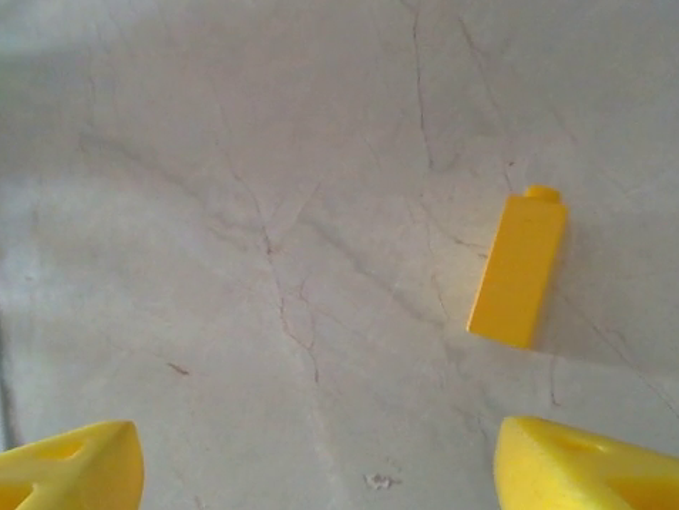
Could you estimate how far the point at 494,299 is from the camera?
148mm

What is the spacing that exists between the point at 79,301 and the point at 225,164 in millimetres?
93

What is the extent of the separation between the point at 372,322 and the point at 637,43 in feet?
0.395

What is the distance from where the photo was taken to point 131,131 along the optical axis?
0.250 metres

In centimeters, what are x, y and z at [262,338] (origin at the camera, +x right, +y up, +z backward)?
(-2.9, -3.1, -20.7)

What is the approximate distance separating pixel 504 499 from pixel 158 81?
0.735 ft

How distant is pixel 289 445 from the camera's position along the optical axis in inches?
7.73

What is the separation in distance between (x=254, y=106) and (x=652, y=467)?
191mm

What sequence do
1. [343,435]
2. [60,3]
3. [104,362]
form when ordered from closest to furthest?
[343,435], [104,362], [60,3]

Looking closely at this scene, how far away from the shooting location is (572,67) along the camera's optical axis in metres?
0.180

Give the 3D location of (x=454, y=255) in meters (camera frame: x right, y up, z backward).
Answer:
(0.037, 0.000, -0.185)

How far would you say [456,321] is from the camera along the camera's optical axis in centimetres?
18.1

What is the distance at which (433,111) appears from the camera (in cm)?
19.6

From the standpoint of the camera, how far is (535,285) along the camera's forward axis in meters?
0.144

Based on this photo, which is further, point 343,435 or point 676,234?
point 343,435

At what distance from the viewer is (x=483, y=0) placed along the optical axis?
19.5 centimetres

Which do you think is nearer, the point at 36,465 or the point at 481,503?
the point at 36,465

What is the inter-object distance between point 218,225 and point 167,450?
9.0 cm

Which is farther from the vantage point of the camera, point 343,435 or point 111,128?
point 111,128

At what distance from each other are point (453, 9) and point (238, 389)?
15.9cm

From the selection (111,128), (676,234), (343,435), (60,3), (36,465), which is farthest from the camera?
(60,3)

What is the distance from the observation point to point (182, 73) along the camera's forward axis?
0.244 meters

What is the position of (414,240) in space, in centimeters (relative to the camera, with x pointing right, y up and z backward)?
(2.5, 0.5, -19.1)
